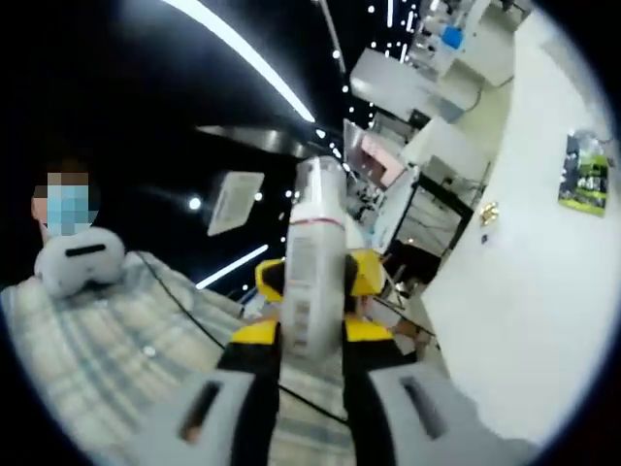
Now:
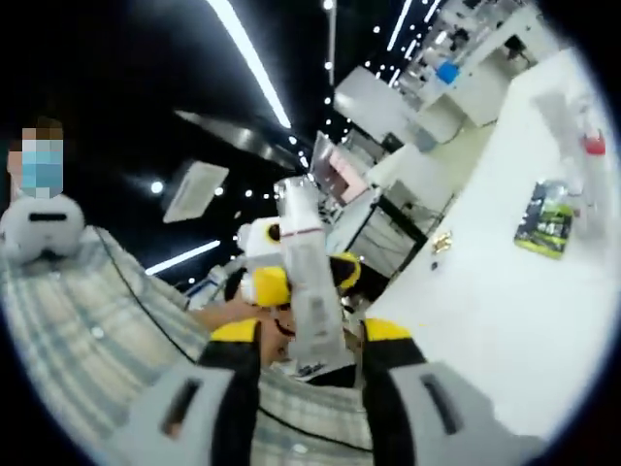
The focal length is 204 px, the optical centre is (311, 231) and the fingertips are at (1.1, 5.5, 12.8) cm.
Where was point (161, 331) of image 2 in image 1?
[215, 342]
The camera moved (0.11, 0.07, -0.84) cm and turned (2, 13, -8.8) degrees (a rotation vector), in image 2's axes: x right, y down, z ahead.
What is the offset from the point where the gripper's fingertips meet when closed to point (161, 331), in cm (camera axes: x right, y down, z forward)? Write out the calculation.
Match in image 1: (215, 342)
Lens distortion: too large to triangulate
Depth ~ 16.5 cm
Right of the camera ~ -17.2 cm
Down from the camera ~ 11.5 cm
Offset = (right, down, depth) - fingertips = (-17.2, 11.5, 16.5) - (1.1, 5.5, 12.8) = (-18.3, 6.0, 3.7) cm
Between the fingers? no
